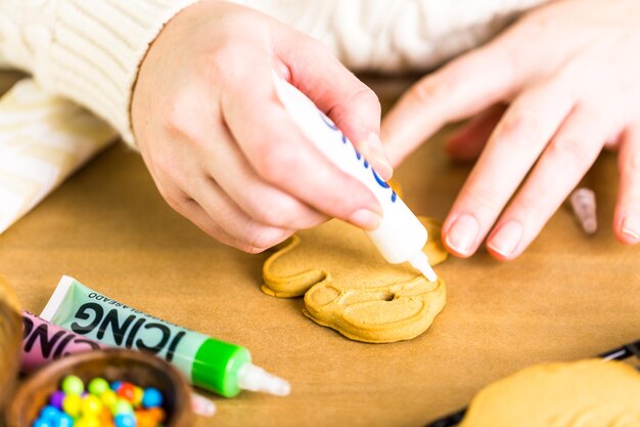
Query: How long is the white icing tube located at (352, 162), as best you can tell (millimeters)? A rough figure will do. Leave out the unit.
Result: 106
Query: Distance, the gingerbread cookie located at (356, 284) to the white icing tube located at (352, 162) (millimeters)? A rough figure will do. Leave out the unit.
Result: 75
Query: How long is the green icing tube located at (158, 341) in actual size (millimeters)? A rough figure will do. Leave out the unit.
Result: 103
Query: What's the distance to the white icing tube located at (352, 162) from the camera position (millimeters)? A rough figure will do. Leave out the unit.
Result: 463
